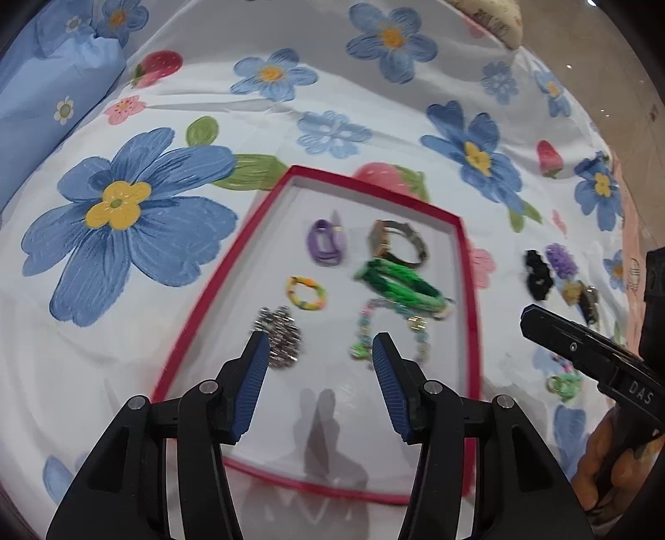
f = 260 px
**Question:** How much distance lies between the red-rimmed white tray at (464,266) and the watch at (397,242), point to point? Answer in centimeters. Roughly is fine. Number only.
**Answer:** 8

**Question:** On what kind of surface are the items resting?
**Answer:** A floral-patterned fabric

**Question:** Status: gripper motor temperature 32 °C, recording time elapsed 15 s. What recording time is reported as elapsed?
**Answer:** 15 s

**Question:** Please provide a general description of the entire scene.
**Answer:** A white tray with a red rim lies on white fabric printed with blue flowers and strawberries, and it holds several bands, a beaded bracelet and a bunched silver chain. More small accessories lie on the fabric to the right. Black gripper fingers with blue pads extend in from the bottom, and a hand grips a black device at the right edge.

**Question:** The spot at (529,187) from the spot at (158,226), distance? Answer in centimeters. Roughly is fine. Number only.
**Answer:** 71

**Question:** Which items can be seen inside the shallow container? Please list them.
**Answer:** Silver chain, yellow band, purple band, brown-strapped watch, green bundle, beaded bracelet

